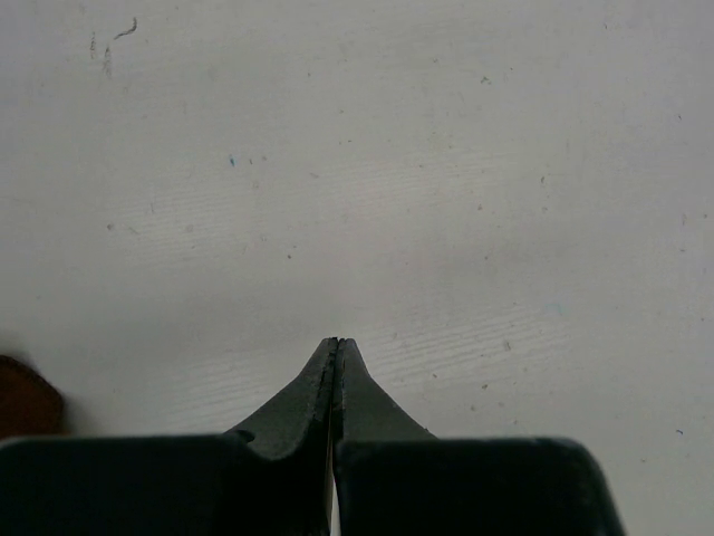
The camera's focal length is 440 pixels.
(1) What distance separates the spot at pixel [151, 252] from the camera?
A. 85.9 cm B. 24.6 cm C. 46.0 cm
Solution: B
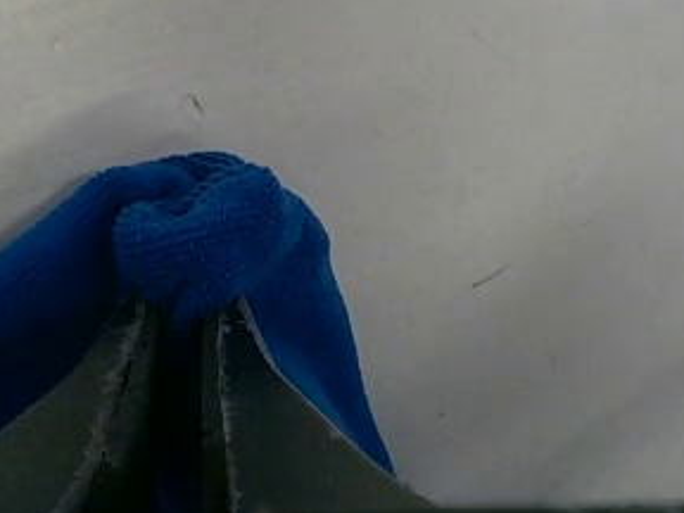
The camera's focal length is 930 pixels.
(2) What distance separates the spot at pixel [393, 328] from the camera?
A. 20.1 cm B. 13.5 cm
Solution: A
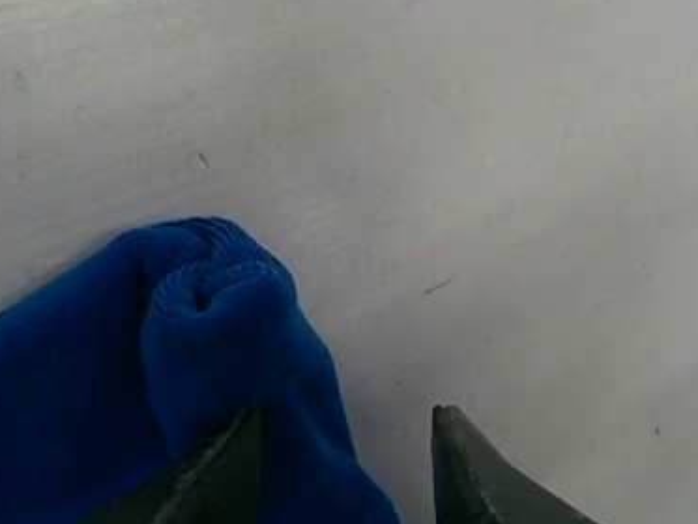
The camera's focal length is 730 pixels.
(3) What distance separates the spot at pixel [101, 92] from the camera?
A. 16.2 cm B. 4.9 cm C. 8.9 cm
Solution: A
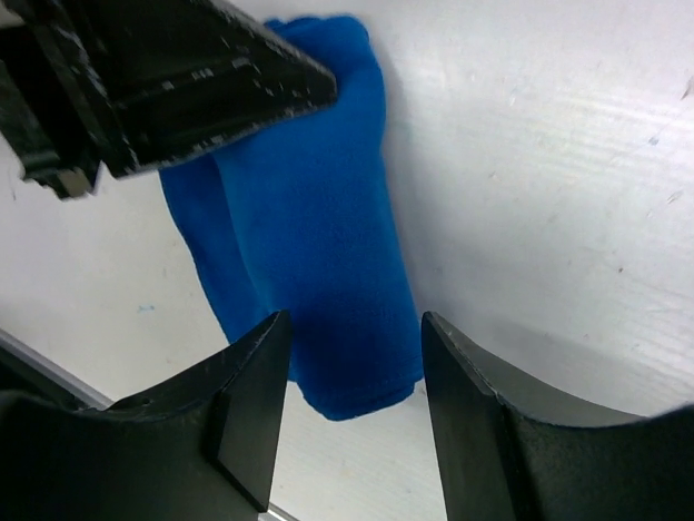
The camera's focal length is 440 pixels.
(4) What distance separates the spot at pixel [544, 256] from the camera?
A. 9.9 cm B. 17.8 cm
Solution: B
